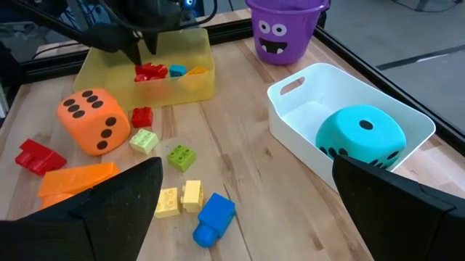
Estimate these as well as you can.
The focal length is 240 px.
With respect to the fingertips, the teal die at column 361, row 138 shows up on the right side of the frame.
In image coordinates, the gripper lies on the following side of the orange foam die at column 92, row 119: right.
